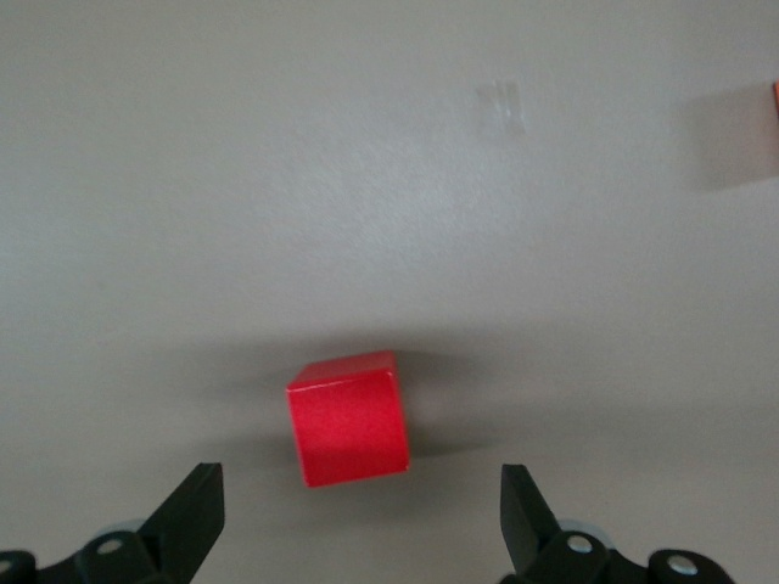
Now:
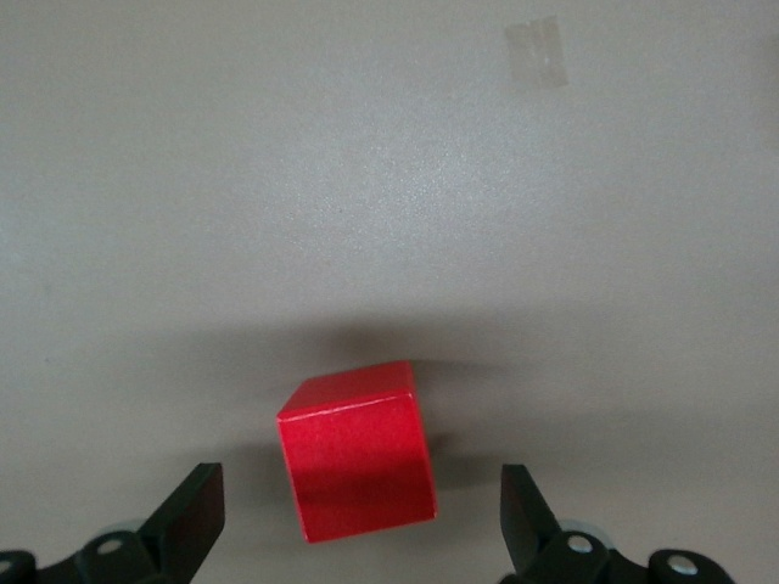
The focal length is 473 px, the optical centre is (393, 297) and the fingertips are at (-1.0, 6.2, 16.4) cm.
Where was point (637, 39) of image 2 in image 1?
[580, 99]
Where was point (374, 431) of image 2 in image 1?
[361, 400]
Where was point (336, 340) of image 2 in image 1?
[335, 334]
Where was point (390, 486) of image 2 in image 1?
[373, 443]
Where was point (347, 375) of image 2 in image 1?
[342, 359]
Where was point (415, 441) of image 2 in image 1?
[394, 408]
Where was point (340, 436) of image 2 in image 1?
[334, 404]
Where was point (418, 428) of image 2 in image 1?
[396, 398]
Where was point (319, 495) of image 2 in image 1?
[318, 451]
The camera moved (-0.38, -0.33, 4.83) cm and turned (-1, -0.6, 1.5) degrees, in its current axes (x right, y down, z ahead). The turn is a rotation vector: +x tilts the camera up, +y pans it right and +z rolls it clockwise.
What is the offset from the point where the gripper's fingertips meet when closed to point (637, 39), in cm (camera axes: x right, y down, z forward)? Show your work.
In image 1: (580, 99)
Lens distortion: small
Corrected for the turn = (580, 99) rotated by (1, 0.6, -1.5) degrees = (582, 83)
Shift in x = 582 - 637 = -55 px
Pixels from centre = 582 - 393 = 189 px
Depth = (focal length × move right - pixels from centre × move ahead) / shift = (473 × (-0.38) - 189 × 4.83) / (-55) = (-179.74 - 912.87) / (-55) = -1092.61 / (-55) = 19.9 cm
Right of the camera = (x - centre x) × depth / focal length = (637 - 393) × 19.9 / 473 = 10.3 cm
Down from the camera = (y - centre y) × depth / focal length = (39 - 297) × 19.9 / 473 = -10.9 cm
Offset = (right, down, depth) - fingertips = (10.3, -10.9, 19.9) - (-1.0, 6.2, 16.4) = (11.3, -17.1, 3.5) cm
Between the fingers? no
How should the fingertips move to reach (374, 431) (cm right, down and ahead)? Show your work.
In image 1: (361, 400)
Lens distortion: small
Corrected for the turn = (361, 400) rotated by (1, 0.6, -1.5) degrees = (369, 392)
Shift in y = 392 - 431 = -39 px
Pixels from centre = 392 - 297 = 95 px
Depth = (focal length × move down - pixels from centre × move ahead) / shift = (473 × (-0.33) - 95 × 4.83) / (-39) = (-156.09 - 458.85) / (-39) = -614.94 / (-39) = 15.8 cm
Right of the camera = (x - centre x) × depth / focal length = (374 - 393) × 15.8 / 473 = -0.6 cm
Down from the camera = (y - centre y) × depth / focal length = (431 - 297) × 15.8 / 473 = 4.5 cm
Offset = (right, down, depth) - fingertips = (-0.6, 4.5, 15.8) - (-1.0, 6.2, 16.4) = (0.4, -1.7, -0.6) cm
Between the fingers? maybe
